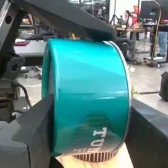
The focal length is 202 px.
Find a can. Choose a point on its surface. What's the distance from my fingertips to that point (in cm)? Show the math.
Where the fingertips would meet: pixel (89, 101), depth ~ 10.9 cm
Can: pixel (87, 103), depth ~ 8.6 cm
Ahead = object depth - fingertip depth = 8.6 - 10.9 = -2.3 cm
Right of the fingertips ~ -0.3 cm
Down from the fingertips ~ -0.3 cm
Total distance = sqrt(ahead**2 + right**2 + down**2) = sqrt((-2.3)**2 + (-0.3)**2 + (-0.3)**2) = 2.3 cm
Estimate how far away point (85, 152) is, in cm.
9.8
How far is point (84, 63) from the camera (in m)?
0.091
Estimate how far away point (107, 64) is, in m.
0.093
